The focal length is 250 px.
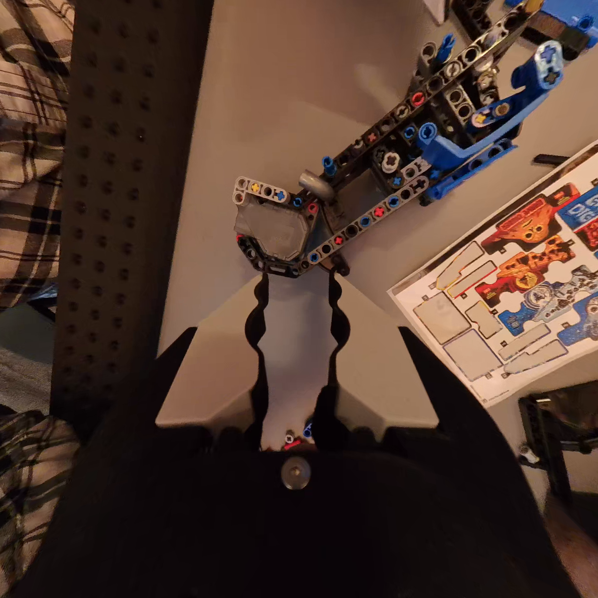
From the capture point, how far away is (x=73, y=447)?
0.706 feet

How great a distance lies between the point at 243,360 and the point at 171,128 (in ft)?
0.662

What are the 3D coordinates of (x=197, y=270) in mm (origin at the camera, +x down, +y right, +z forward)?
(-25, -88, 217)

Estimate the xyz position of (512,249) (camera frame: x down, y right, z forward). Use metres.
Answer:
(-0.033, 0.140, 0.164)

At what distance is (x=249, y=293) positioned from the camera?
0.111 metres

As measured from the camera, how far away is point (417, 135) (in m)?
0.114

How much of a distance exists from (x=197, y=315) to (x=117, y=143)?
146 millimetres

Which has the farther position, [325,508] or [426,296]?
[426,296]

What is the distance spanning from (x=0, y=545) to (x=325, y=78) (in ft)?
1.217

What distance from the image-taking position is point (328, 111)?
0.179 meters

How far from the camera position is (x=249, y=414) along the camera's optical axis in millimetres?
71

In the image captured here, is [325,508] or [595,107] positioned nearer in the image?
[325,508]

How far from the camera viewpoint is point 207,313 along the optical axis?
0.721ft

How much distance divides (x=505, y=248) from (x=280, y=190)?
0.151m

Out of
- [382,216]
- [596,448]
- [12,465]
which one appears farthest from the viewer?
[12,465]

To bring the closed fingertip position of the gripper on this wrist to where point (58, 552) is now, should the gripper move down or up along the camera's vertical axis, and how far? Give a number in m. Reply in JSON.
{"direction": "down", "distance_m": 0.058}

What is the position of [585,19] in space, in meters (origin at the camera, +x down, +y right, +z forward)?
(-0.153, 0.157, 0.137)

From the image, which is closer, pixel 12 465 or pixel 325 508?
pixel 325 508

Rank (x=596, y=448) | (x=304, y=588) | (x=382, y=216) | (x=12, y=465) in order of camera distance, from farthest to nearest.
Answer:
(x=12, y=465), (x=596, y=448), (x=382, y=216), (x=304, y=588)

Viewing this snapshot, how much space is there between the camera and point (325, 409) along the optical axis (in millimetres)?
206

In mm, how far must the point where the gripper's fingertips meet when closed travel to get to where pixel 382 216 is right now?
56

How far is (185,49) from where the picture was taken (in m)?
0.181

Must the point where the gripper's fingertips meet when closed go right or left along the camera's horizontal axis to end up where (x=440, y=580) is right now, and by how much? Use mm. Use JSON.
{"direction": "right", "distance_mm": 21}

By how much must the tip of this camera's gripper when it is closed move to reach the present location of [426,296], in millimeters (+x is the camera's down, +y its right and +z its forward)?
(13, 91, 27)

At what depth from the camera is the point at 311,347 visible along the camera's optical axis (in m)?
0.203

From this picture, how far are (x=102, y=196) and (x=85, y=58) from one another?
9.8 centimetres
